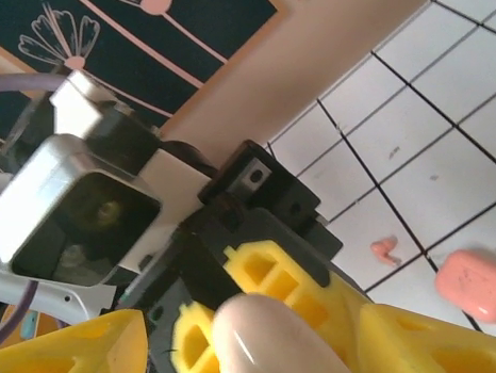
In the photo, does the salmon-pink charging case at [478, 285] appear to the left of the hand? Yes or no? No.
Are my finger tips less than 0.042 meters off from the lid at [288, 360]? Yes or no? Yes.
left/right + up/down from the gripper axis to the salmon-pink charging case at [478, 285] The gripper should go 183 millimeters right and 151 millimeters down.
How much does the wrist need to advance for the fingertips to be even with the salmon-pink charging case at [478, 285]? 185 millimeters from the fingertips.
